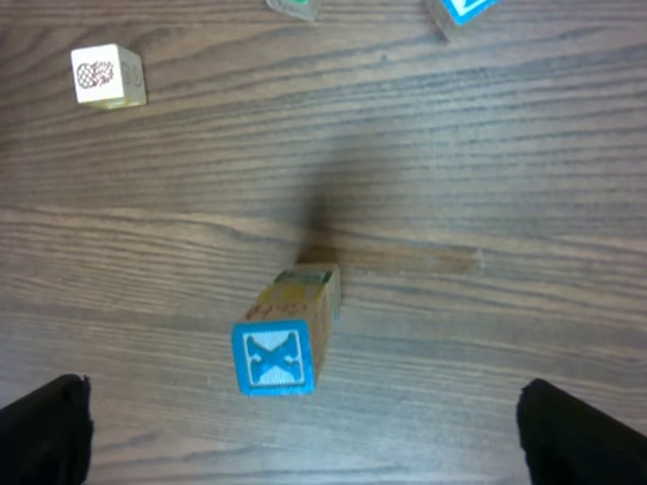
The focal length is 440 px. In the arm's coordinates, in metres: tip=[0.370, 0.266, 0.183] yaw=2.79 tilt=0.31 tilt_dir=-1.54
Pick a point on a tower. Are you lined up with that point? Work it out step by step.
Tower: pixel (285, 337)
Where the gripper would land: (352, 252)
Error right in the picture ~ -0.020 m
Error up in the picture ~ -0.013 m
Picture right, in the arm's axes = (cos(yaw), sin(yaw)) = (cos(2.79), sin(2.79)) = (-0.939, 0.344)
Picture up, in the arm's axes = (-sin(yaw), cos(yaw)) = (-0.344, -0.939)
Move = error right * picture right + error up * picture up = -0.020 * (-0.939, 0.344) + (-0.013) * (-0.344, -0.939) = (0.023, 0.005) m
Goal = tip + move = (0.370, 0.266) + (0.023, 0.005) = (0.393, 0.271) m
Distance to move = sqrt(0.023**2 + 0.005**2) = 0.024 m
Lined up (within 0.02 m)? 0.024 >= 0.02, so no
